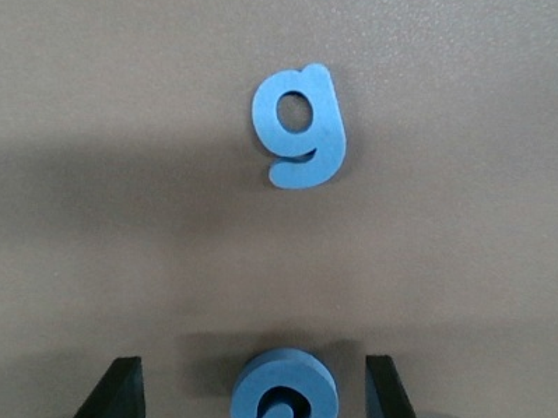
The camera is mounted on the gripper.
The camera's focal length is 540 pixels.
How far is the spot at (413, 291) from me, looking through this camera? The camera is 16.1 centimeters from the spot at (413, 291).
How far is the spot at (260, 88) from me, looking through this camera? The camera is 14.6 centimeters from the spot at (260, 88).
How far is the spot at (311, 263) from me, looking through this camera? The camera is 16.0 centimeters from the spot at (311, 263).
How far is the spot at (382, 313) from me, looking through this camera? The camera is 16.3 centimeters from the spot at (382, 313).
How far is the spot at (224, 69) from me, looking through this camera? The camera is 14.9 centimeters from the spot at (224, 69).
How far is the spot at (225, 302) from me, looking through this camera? The camera is 16.3 centimeters from the spot at (225, 302).
